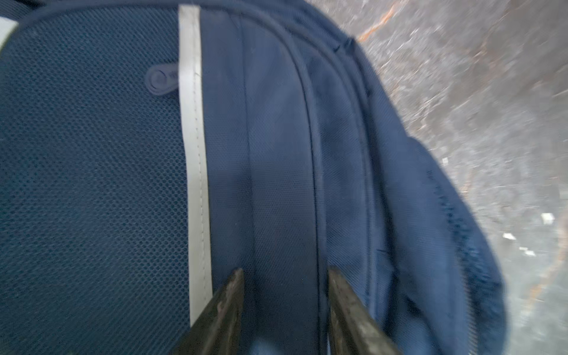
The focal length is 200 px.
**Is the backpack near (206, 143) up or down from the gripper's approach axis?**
up

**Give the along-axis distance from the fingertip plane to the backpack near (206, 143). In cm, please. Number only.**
2.2

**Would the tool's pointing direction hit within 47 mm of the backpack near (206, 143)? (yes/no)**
No

